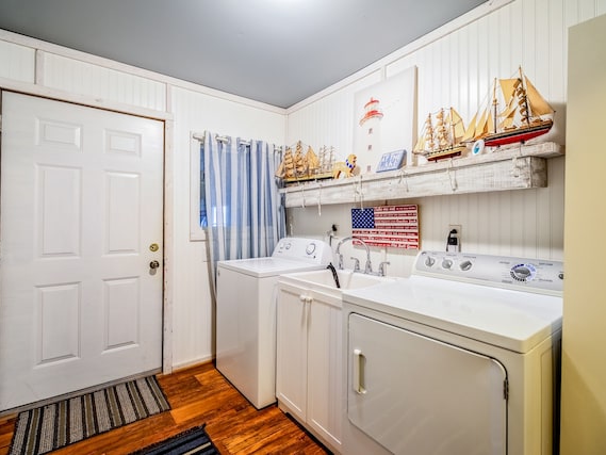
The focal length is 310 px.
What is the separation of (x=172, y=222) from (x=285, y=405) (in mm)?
1614

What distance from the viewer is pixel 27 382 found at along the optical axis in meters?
2.02

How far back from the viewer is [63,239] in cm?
213

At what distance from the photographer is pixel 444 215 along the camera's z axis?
5.98 feet

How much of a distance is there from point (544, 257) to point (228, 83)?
8.23 ft

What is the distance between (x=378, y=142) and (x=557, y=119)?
3.29ft

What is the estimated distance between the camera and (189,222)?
2605 mm

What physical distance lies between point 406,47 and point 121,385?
10.3 feet

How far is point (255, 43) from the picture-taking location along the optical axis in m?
2.00

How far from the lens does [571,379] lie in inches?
36.5

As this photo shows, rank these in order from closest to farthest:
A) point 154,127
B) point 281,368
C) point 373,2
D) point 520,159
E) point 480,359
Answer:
point 480,359 < point 520,159 < point 373,2 < point 281,368 < point 154,127

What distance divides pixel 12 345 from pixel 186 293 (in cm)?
109

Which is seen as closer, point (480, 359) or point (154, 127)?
point (480, 359)

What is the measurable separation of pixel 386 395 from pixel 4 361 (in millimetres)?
2345

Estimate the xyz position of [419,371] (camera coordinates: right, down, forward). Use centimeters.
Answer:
(41, 51, 108)

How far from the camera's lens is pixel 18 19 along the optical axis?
1.81 meters

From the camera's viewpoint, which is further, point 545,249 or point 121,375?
point 121,375

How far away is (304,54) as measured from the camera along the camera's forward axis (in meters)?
2.13

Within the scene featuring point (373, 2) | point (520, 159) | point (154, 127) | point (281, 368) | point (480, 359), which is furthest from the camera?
point (154, 127)

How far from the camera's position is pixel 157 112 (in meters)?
2.44

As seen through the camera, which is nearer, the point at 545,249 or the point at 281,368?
the point at 545,249

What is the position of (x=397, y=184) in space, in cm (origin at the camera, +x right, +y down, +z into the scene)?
(58, -26, 187)

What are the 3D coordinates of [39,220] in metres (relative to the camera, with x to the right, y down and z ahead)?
(-1.74, -0.05, 2.05)
